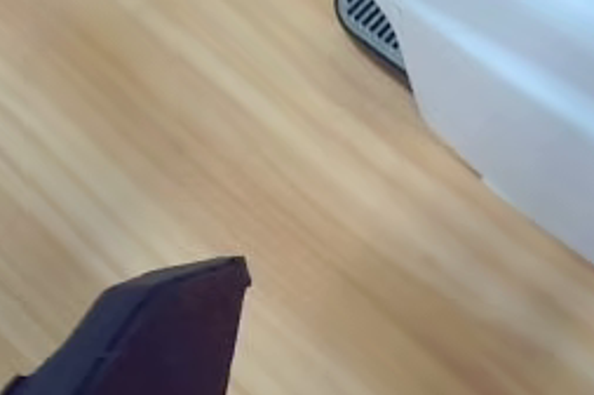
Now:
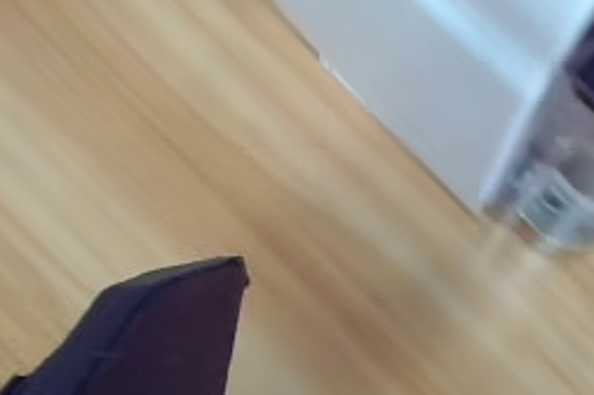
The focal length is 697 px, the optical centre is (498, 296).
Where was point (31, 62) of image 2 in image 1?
[226, 226]
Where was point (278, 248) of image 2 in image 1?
[463, 373]
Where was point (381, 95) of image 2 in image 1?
[547, 208]
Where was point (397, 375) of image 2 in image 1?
out of view
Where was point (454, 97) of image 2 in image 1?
out of view
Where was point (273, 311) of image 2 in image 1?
out of view
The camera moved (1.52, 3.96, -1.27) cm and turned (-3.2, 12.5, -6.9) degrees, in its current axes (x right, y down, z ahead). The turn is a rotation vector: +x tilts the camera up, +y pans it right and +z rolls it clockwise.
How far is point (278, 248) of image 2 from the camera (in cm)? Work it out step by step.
Match in image 1: (463, 373)
Lens distortion: small
Corrected for the turn = (463, 373) rotated by (3.2, -12.5, 6.9) degrees = (300, 322)
Parallax in y = 322 - 248 = 74 px
Pixels from centre = 322 - 296 = 26 px
Depth = (focal length × move down - pixels from centre × move ahead) / parallax = (697 × 3.96 - 26 × (-1.27)) / 74 = (2760.12 - (-33.02)) / 74 = 2793.14 / 74 = 37.7 cm
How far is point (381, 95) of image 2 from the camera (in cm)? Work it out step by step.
Match in image 1: (547, 208)
Lens distortion: small
Corrected for the turn = (547, 208) rotated by (3.2, -12.5, 6.9) degrees = (407, 165)
Parallax in y = 165 - 95 = 70 px
Pixels from centre = 165 - 296 = -131 px
Depth = (focal length × move down - pixels from centre × move ahead) / parallax = (697 × 3.96 - (-131) × (-1.27)) / 70 = (2760.12 - 166.37) / 70 = 2593.75 / 70 = 37.1 cm
